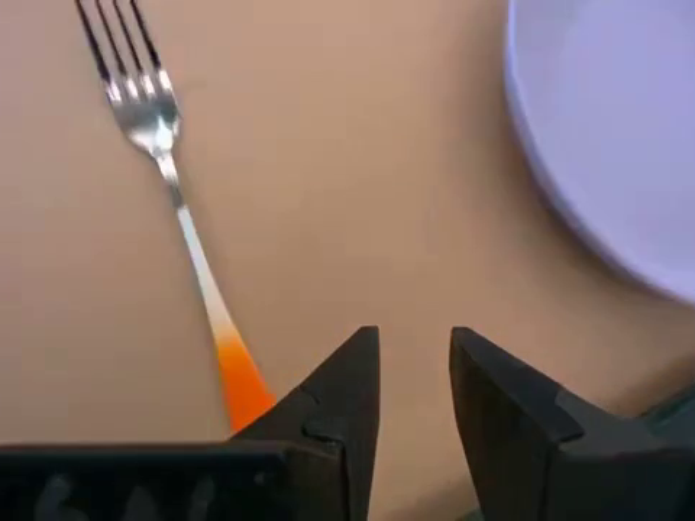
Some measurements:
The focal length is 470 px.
> Tell me the distance from the viewpoint to the fork seen at <181, 216>.
Roughly 20.2 centimetres
> How far off is the point at <73, 152> from whoever took this picture?
Roughly 19.7 centimetres
> I want to know how far the point at <12, 57> is from the camera.
Roughly 19.7 centimetres
